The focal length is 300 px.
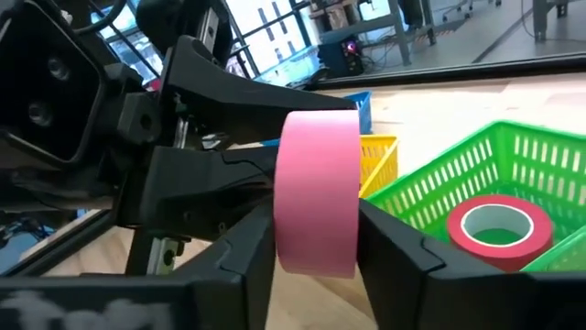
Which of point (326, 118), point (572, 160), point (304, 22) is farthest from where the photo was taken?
point (304, 22)

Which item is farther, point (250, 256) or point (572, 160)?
point (572, 160)

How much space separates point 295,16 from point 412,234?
454.7cm

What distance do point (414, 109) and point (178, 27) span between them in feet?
1.302

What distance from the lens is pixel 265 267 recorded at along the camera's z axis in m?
0.080

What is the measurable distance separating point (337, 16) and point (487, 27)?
1613mm

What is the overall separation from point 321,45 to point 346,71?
445mm

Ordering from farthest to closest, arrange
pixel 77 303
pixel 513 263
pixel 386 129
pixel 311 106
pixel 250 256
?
pixel 386 129
pixel 513 263
pixel 311 106
pixel 250 256
pixel 77 303

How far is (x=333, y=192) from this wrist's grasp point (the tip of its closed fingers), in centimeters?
2.3

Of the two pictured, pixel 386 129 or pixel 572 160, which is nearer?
pixel 572 160

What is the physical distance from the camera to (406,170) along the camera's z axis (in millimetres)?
344

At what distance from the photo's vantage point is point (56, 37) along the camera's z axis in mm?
106

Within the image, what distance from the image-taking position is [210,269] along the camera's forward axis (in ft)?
0.198

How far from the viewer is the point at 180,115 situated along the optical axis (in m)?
0.147

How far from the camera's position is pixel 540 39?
2315 mm

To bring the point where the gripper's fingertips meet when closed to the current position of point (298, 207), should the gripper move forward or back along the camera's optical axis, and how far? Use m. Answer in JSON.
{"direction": "back", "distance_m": 0.019}

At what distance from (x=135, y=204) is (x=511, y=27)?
3628 mm

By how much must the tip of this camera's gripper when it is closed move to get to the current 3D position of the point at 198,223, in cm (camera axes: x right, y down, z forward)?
(-5.0, 0.7, 1.8)

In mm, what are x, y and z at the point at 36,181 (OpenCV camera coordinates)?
(-112, 8, 130)

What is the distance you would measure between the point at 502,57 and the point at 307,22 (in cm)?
256.8

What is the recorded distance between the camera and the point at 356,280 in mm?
247

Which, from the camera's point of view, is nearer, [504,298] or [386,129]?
[504,298]

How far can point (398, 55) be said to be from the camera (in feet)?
11.021

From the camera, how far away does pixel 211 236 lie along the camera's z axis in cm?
13.5

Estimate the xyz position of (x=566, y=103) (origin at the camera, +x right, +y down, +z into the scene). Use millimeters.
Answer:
(303, -66, 326)

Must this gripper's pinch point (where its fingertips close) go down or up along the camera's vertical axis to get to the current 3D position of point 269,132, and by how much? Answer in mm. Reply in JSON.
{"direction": "up", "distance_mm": 34}

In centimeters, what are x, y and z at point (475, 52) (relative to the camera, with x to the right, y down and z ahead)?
(164.8, -98.8, 264.6)
